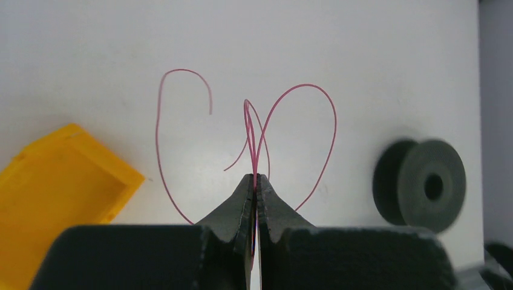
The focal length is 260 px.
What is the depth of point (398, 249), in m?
0.032
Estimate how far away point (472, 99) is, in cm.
66.9
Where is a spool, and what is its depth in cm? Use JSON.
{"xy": [419, 181], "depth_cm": 50.5}
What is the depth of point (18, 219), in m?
0.340
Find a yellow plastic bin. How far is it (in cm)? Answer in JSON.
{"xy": [68, 184], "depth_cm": 36.0}
